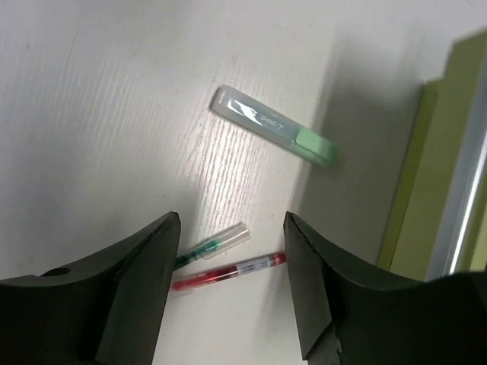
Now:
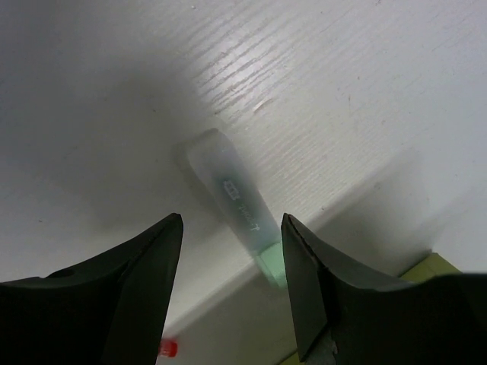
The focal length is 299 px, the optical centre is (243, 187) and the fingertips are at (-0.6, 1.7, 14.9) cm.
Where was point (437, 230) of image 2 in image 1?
[415, 59]
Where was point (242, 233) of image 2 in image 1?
[273, 136]
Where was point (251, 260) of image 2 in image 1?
[298, 158]
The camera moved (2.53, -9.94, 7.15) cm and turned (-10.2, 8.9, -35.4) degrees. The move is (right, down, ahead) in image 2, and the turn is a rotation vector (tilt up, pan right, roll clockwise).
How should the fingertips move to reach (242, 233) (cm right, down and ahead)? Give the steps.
Same point in image 1: (273, 136)
Lens distortion: small
Without the rotation = (273, 136) rotated by (10.2, -8.9, 35.4) degrees = (271, 97)
Parallax in y = 97 − 233 = -136 px
Pixels from centre = 97 − 187 = -90 px
Depth = (focal length × move down − pixels from centre × move ahead) ÷ parallax = (299 × (-9.94) − (-90) × 7.15) ÷ (-136) = (-2972.06 − (-643.5)) ÷ (-136) = -2328.56 ÷ (-136) = 17.1 cm
Right of the camera = (x − centre x) × depth ÷ focal length = (242 − 243) × 17.1 ÷ 299 = -0.1 cm
Down from the camera = (y − centre y) × depth ÷ focal length = (233 − 187) × 17.1 ÷ 299 = 2.6 cm
From the fingertips = (right, down, depth) − fingertips = (-0.1, 2.6, 17.1) − (-0.6, 1.7, 14.9) = (0.5, 0.9, 2.2) cm
Between the fingers? no
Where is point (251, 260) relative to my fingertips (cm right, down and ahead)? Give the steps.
Same point in image 1: (298, 158)
Lens distortion: small
Without the rotation = (298, 158) rotated by (10.2, -8.9, 35.4) degrees = (277, 131)
Parallax in y = 131 − 260 = -129 px
Pixels from centre = 131 − 187 = -56 px
Depth = (focal length × move down − pixels from centre × move ahead) ÷ parallax = (299 × (-9.94) − (-56) × 7.15) ÷ (-129) = (-2972.06 − (-400.4)) ÷ (-129) = -2571.66 ÷ (-129) = 19.9 cm
Right of the camera = (x − centre x) × depth ÷ focal length = (251 − 243) × 19.9 ÷ 299 = 0.5 cm
Down from the camera = (y − centre y) × depth ÷ focal length = (260 − 187) × 19.9 ÷ 299 = 4.9 cm
From the fingertips = (right, down, depth) − fingertips = (0.5, 4.9, 19.9) − (-0.6, 1.7, 14.9) = (1.1, 3.2, 5.0) cm
Between the fingers? no
